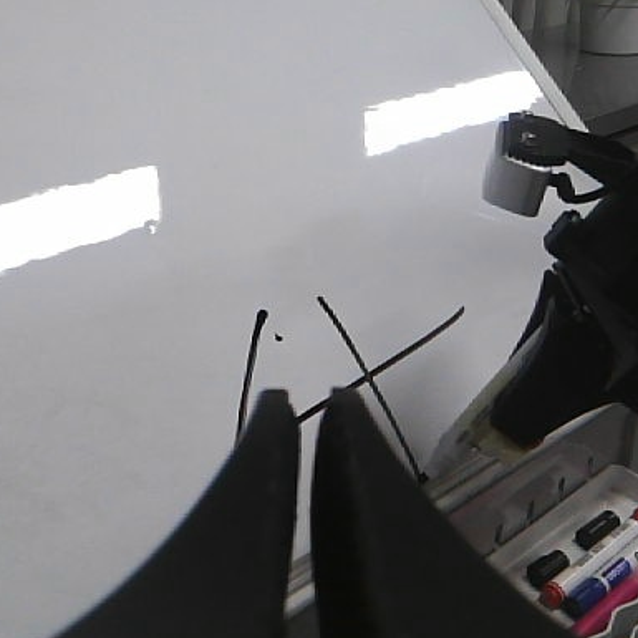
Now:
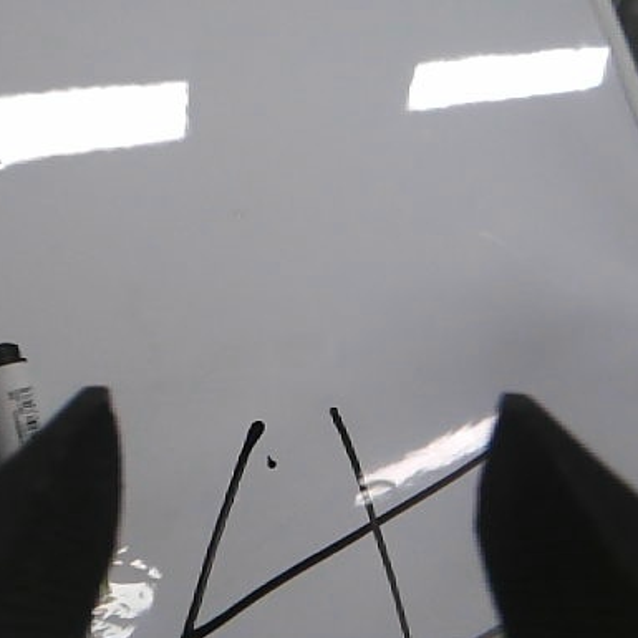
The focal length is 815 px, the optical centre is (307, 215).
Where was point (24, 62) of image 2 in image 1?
[33, 76]
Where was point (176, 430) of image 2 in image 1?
[200, 319]
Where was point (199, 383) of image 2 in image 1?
[211, 286]
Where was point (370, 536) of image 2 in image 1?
[366, 385]
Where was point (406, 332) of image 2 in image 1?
[366, 238]
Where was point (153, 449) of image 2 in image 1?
[185, 334]
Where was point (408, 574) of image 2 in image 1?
[403, 410]
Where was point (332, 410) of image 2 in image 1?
[318, 298]
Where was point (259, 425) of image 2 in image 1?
[263, 312]
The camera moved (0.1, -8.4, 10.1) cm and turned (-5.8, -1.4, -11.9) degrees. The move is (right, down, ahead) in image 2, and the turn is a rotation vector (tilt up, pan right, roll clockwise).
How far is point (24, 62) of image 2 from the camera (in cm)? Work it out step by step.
In image 1: (33, 76)
Lens distortion: small
Without the rotation = (33, 76) rotated by (5.8, 1.4, 11.9) degrees = (92, -62)
Disparity in y = -62 − 62 = -124 px
Pixels from centre = -62 − 215 = -277 px
Depth = (focal length × move down − pixels from centre × move ahead) / disparity = (815 × (-8.4) − (-277) × 10.1) / (-124) = (-6846 − (-2797.7)) / (-124) = -4048.3 / (-124) = 32.6 cm
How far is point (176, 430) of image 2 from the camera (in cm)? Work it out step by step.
In image 1: (200, 319)
Lens distortion: small
Without the rotation = (200, 319) rotated by (5.8, 1.4, 11.9) degrees = (210, 214)
Disparity in y = 214 − 430 = -216 px
Pixels from centre = 214 − 215 = -1 px
Depth = (focal length × move down − pixels from centre × move ahead) / disparity = (815 × (-8.4) − (-1) × 10.1) / (-216) = (-6846 − (-10.1)) / (-216) = -6835.9 / (-216) = 31.6 cm
